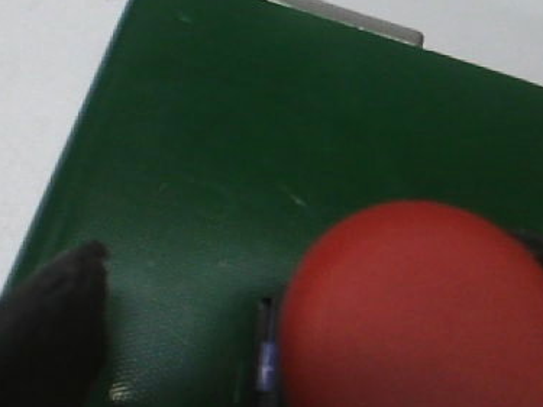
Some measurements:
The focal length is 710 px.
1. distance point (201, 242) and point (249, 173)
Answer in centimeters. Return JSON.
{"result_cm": 2.0}
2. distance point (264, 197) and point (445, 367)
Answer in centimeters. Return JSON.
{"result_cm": 8.2}
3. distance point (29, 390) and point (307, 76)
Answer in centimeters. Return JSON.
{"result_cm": 10.8}
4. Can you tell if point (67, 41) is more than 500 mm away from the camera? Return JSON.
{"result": false}
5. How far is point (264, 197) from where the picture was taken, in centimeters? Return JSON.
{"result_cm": 16.8}
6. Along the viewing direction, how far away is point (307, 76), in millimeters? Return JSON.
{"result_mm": 179}
